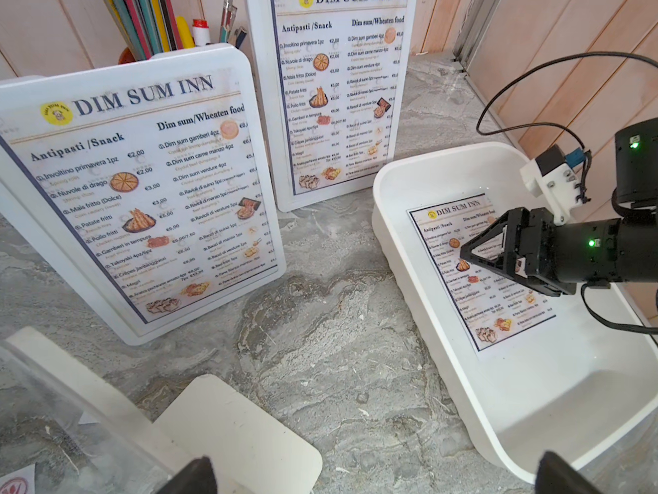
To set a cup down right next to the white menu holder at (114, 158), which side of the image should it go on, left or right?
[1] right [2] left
[2] left
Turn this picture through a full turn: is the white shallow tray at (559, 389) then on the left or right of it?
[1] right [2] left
[1] right
